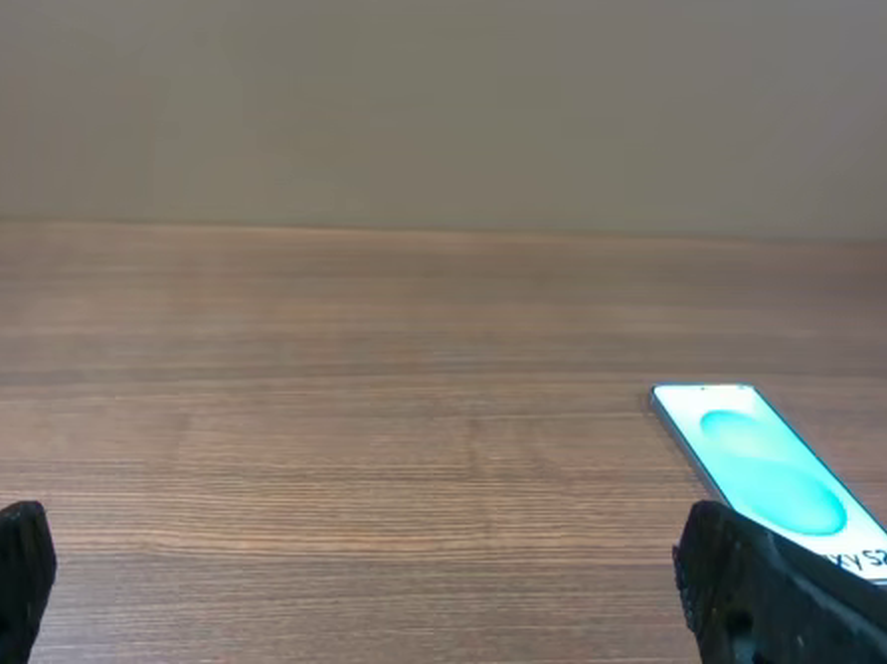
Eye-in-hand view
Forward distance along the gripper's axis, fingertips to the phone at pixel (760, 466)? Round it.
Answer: 21 cm
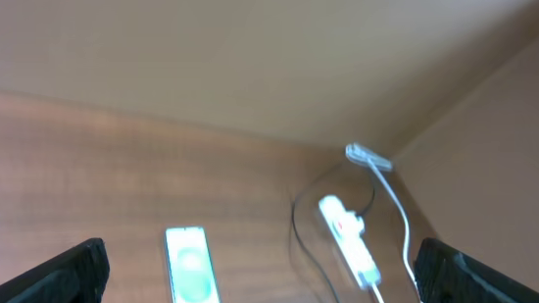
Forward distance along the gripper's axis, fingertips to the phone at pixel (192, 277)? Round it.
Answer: 28 cm
